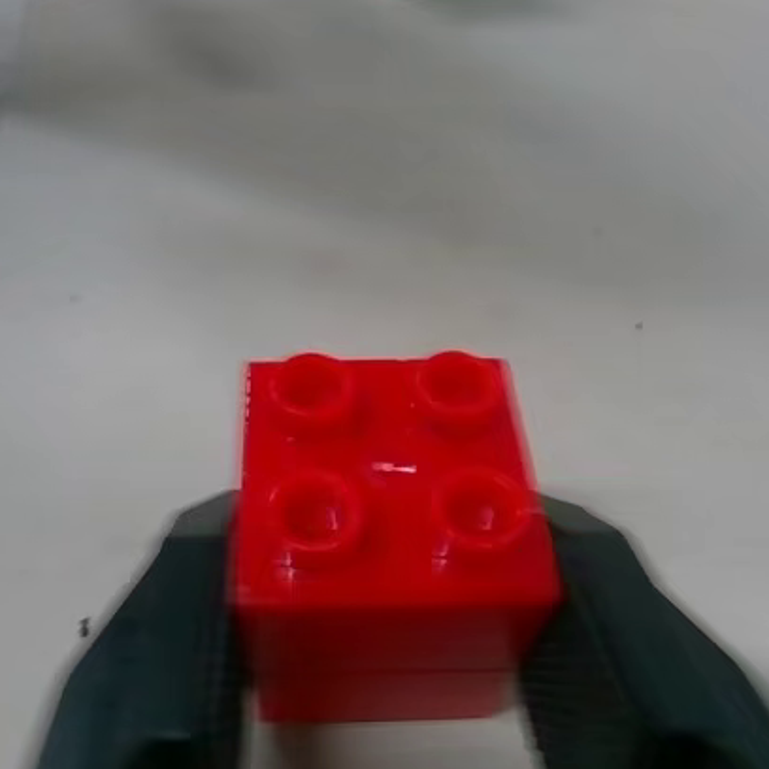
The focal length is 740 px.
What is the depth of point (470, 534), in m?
0.070
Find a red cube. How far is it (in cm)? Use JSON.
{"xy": [396, 581], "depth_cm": 7.0}
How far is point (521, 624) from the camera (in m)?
0.073
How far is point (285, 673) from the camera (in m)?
0.083
